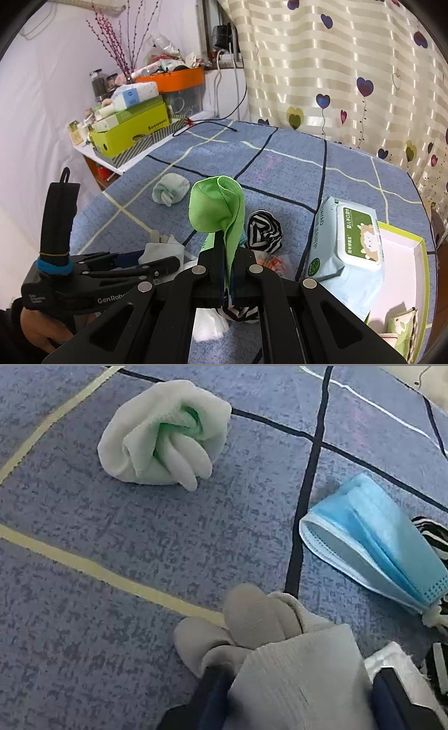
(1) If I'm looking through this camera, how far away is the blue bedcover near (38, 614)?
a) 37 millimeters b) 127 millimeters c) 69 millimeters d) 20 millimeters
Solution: b
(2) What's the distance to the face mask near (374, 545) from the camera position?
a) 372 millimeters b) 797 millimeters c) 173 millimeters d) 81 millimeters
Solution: c
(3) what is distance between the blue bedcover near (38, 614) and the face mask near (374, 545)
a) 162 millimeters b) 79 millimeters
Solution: a
